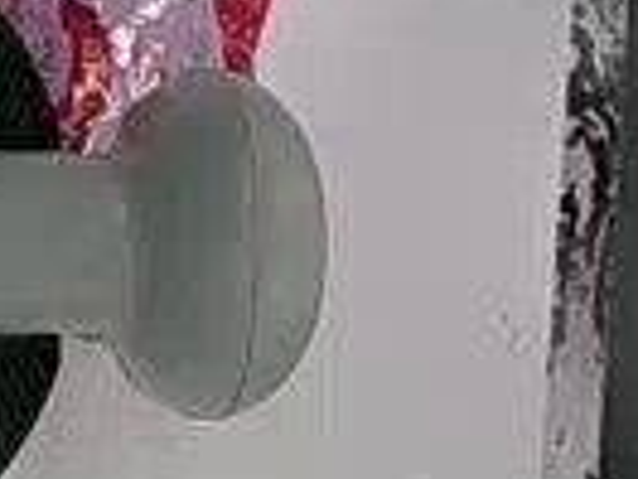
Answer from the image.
[request] Is the spot at pixel (427, 312) farther from the camera than the spot at pixel (190, 437)? Answer yes or no.
[reply] Yes.
[request] How far is the spot at pixel (413, 16) from me, looking through this camera in cm? Tell me briefly.
[reply] 47.9 centimeters or so.
[request] What's the camera depth reading for the spot at pixel (287, 418) in cm? Tell me briefly.
[reply] Roughly 39.9 centimeters.
[request] Given 20 centimeters, is the spot at pixel (297, 476) nearer the camera than that? Answer yes or no.
[reply] No.
